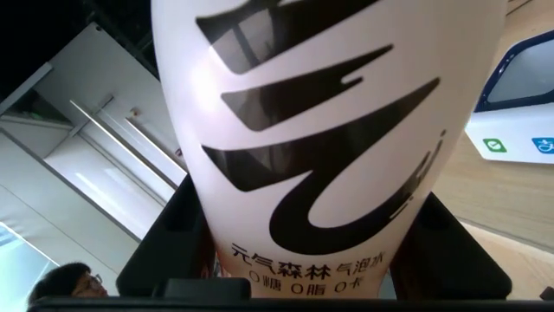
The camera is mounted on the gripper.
Query: Distance from camera to the bottle at <320, 130>: does it exceed 0.8 in? Return a boolean.
Result: true
Query: What's the depth of the point at <425, 254> in this frame?
Result: 2.9 in
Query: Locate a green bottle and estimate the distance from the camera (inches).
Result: can't see any green bottle
